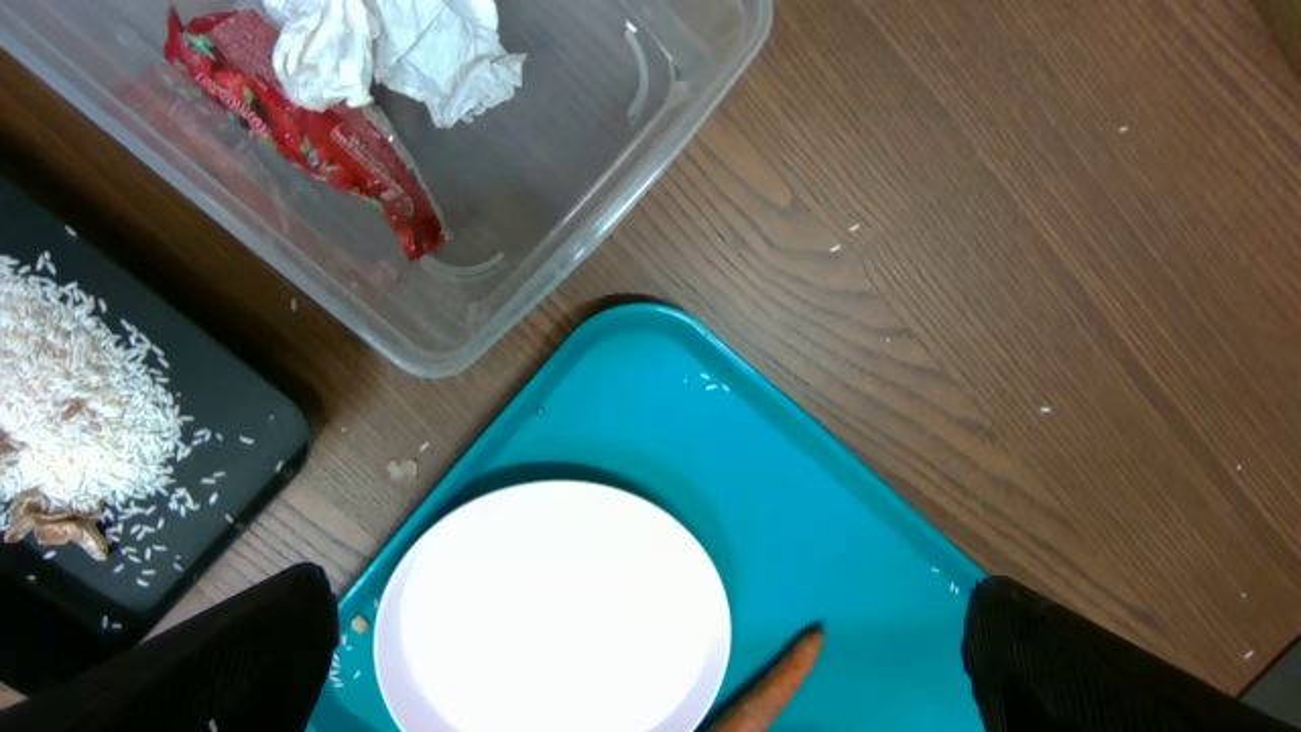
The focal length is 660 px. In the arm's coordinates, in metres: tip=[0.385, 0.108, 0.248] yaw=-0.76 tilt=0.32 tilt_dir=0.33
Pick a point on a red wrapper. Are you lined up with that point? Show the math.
Red wrapper: at (336, 143)
Going straight down, the gripper lands at: (577, 351)
Error right in the picture ≈ -0.102 m
Error up in the picture ≈ 0.094 m
Picture right, in the arm's axes = (cos(yaw), sin(yaw)) = (cos(-0.76), sin(-0.76)) = (0.725, -0.689)
Picture up, in the arm's axes = (-sin(yaw), cos(yaw)) = (0.689, 0.725)
Move = error right × picture right + error up × picture up = -0.102 × (0.725, -0.689) + 0.094 × (0.689, 0.725) = (-0.009, 0.138) m
Goal = tip + move = (0.385, 0.108) + (-0.009, 0.138) = (0.376, 0.246) m
Length of the move = √((-0.009)² + 0.138²) = 0.138 m
Lined up (within 0.02 m)? 0.138 ≥ 0.02, so no
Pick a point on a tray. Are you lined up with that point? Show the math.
Tray: at (647, 415)
Going straight down, the gripper lands at: (577, 351)
Error right in the picture ≈ 0.037 m
Error up in the picture ≈ -0.036 m
Picture right, in the arm's axes = (cos(yaw), sin(yaw)) = (cos(-0.76), sin(-0.76)) = (0.725, -0.689)
Picture up, in the arm's axes = (-sin(yaw), cos(yaw)) = (0.689, 0.725)
Move = error right × picture right + error up × picture up = 0.037 × (0.725, -0.689) + (-0.036) × (0.689, 0.725) = (0.002, -0.052) m
Goal = tip + move = (0.385, 0.108) + (0.002, -0.052) = (0.387, 0.056) m
Length of the move = √(0.002² + (-0.052)²) = 0.052 m
Lined up (within 0.02 m)? 0.052 ≥ 0.02, so no
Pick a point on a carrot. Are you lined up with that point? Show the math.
Carrot: at (775, 690)
Going straight down, the gripper lands at: (577, 351)
Error right in the picture ≈ 0.111 m
Error up in the picture ≈ -0.195 m
Picture right, in the arm's axes = (cos(yaw), sin(yaw)) = (cos(-0.76), sin(-0.76)) = (0.725, -0.689)
Picture up, in the arm's axes = (-sin(yaw), cos(yaw)) = (0.689, 0.725)
Move = error right × picture right + error up × picture up = 0.111 × (0.725, -0.689) + (-0.195) × (0.689, 0.725) = (-0.054, -0.218) m
Goal = tip + move = (0.385, 0.108) + (-0.054, -0.218) = (0.331, -0.110) m
Length of the move = √((-0.054)² + (-0.218)²) = 0.225 m
Lined up (within 0.02 m)? 0.225 ≥ 0.02, so no
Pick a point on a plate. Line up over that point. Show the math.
Plate: at (553, 621)
Going straight down, the gripper lands at: (577, 351)
Error right in the picture ≈ -0.014 m
Error up in the picture ≈ -0.148 m
Picture right, in the arm's axes = (cos(yaw), sin(yaw)) = (cos(-0.76), sin(-0.76)) = (0.725, -0.689)
Picture up, in the arm's axes = (-sin(yaw), cos(yaw)) = (0.689, 0.725)
Move = error right × picture right + error up × picture up = -0.014 × (0.725, -0.689) + (-0.148) × (0.689, 0.725) = (-0.112, -0.098) m
Goal = tip + move = (0.385, 0.108) + (-0.112, -0.098) = (0.273, 0.010) m
Length of the move = √((-0.112)² + (-0.098)²) = 0.149 m
Lined up before moving (within 0.02 m)? 0.149 ≥ 0.02, so no
